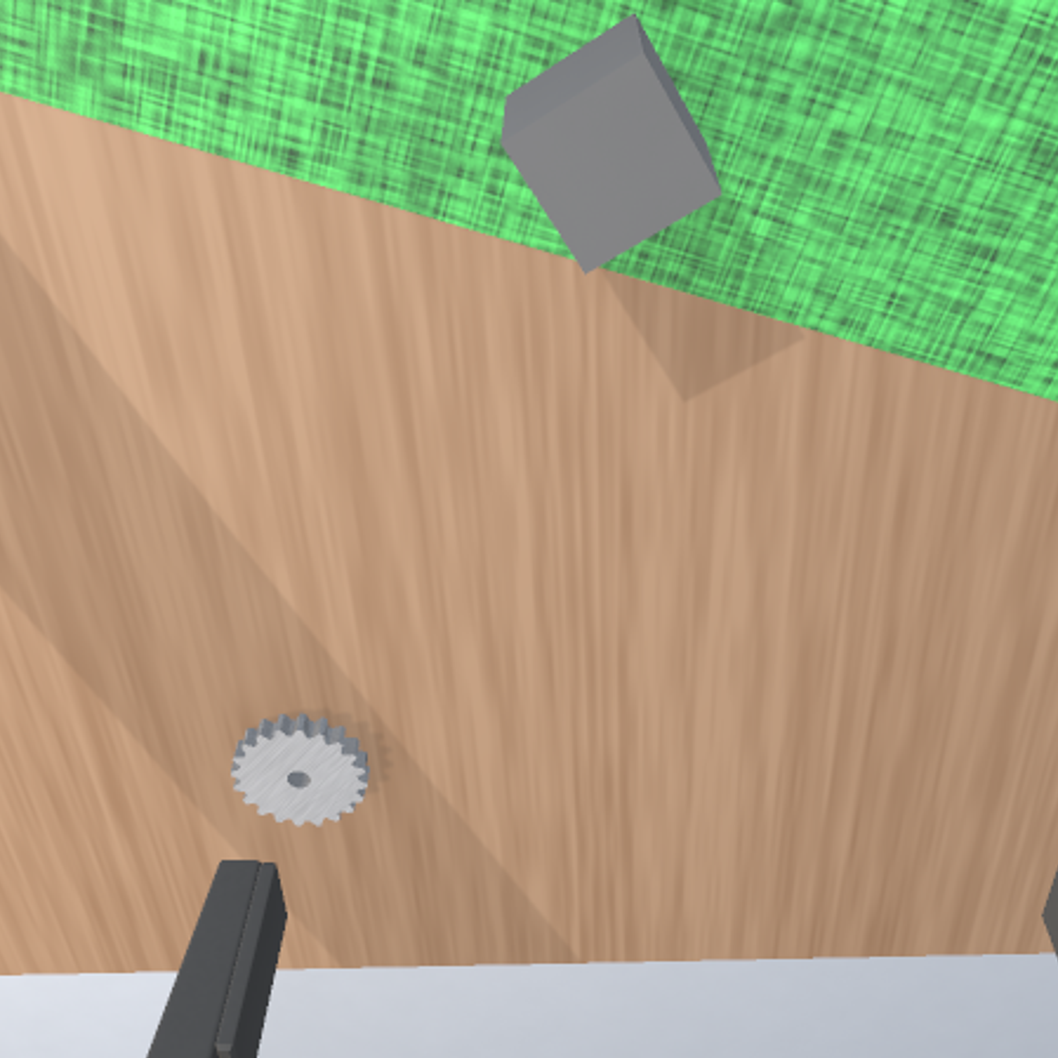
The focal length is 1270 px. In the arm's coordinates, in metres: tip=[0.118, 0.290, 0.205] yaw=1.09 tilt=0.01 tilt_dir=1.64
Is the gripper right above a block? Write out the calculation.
Block: pixel (609, 144)
Spot straight below the gripper: (602, 196)
Error right in the image ≈ 0.001 m
Error up in the image ≈ 0.013 m
Image right, in the arm's axes = (cos(yaw), sin(yaw)) = (cos(1.09), sin(1.09)) = (0.462, 0.887)
Image up, in the arm's axes = (-sin(yaw), cos(yaw)) = (-0.887, 0.462)
Move = error right · image right + error up · image up = 0.001 · (0.462, 0.887) + 0.013 · (-0.887, 0.462) = (-0.011, 0.007) m
Goal = tip + move = (0.118, 0.290) + (-0.011, 0.007) = (0.107, 0.297) m
Length of the move = √((-0.011)² + 0.007²) = 0.013 m
Lined up (within 0.02 m)? 0.013 < 0.02, so yes
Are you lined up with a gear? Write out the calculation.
Gear: pixel (300, 769)
Spot straight below the gripper: (602, 196)
Error right in the image ≈ -0.112 m
Error up in the image ≈ -0.235 m
Image right, in the arm's axes = (cos(yaw), sin(yaw)) = (cos(1.09), sin(1.09)) = (0.462, 0.887)
Image up, in the arm's axes = (-sin(yaw), cos(yaw)) = (-0.887, 0.462)
Move = error right · image right + error up · image up = -0.112 · (0.462, 0.887) + (-0.235) · (-0.887, 0.462) = (0.157, -0.208) m
Goal = tip + move = (0.118, 0.290) + (0.157, -0.208) = (0.275, 0.082) m
Length of the move = √(0.157² + (-0.208)²) = 0.261 m
Lined up (within 0.02 m)? 0.261 ≥ 0.02, so no
